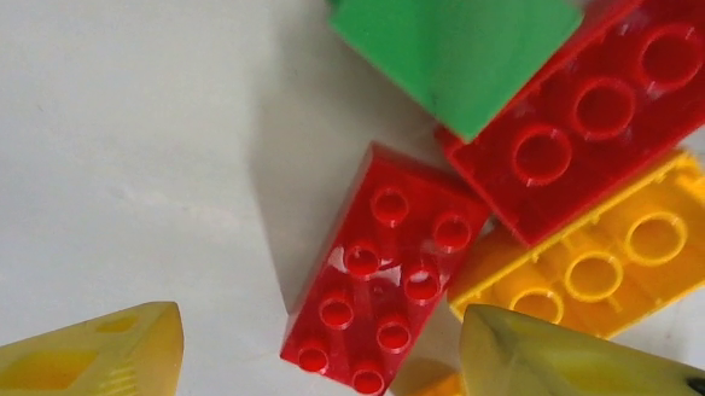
Which vertical rule-of-thirds line is the larger red brick near 607,128 nearer to: right or left?
A. left B. right
Answer: B
After mirroring the image left-to-right, which would appear higher, the yellow brick near 592,271 or the larger red brick near 607,128?
A. the larger red brick B. the yellow brick
Answer: A
Which way would you flick the tilted green brick near 459,7, left or right from the camera's view, to shrink its gap to the yellow brick near 592,271?
A. right B. left
Answer: A
If the tilted green brick near 459,7 were turned to face the yellow brick near 592,271, would it be facing to the left or right in the photo?
A. right B. left
Answer: A
If a horizontal line sweeps down the photo from its top edge, which would it touch first, the larger red brick near 607,128 or the small red brick near 380,271?
A. the small red brick B. the larger red brick
Answer: B
